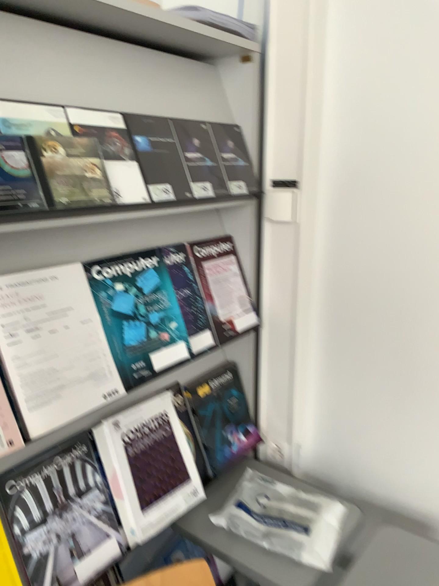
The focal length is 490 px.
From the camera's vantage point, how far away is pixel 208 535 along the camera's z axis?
1.17 m

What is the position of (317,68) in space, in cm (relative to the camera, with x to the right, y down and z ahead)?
(24, -53, 118)

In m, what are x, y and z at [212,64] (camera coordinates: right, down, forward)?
(-0.02, -0.57, 1.25)

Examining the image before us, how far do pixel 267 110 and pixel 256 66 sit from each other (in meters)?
0.12

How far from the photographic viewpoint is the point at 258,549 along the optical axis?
1.12 metres

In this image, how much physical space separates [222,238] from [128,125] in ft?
1.42

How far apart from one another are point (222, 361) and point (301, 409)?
0.87 feet

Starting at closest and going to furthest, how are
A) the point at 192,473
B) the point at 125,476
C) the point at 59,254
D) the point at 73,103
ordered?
the point at 73,103 → the point at 59,254 → the point at 125,476 → the point at 192,473

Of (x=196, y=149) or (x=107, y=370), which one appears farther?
(x=196, y=149)

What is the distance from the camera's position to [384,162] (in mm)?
1179

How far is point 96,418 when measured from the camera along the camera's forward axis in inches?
41.5

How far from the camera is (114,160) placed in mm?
914

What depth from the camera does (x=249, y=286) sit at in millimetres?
1361

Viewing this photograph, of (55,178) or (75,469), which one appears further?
(75,469)

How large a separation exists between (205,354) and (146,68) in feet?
2.21

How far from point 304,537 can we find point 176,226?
790mm

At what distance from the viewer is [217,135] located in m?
1.18

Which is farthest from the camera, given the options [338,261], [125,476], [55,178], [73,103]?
[338,261]

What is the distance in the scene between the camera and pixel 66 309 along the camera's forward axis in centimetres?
91

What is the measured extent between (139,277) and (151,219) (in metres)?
0.17

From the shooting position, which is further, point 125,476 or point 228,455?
point 228,455

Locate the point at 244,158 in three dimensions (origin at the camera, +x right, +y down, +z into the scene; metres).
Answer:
(0.07, -0.33, 1.26)

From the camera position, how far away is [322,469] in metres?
1.45
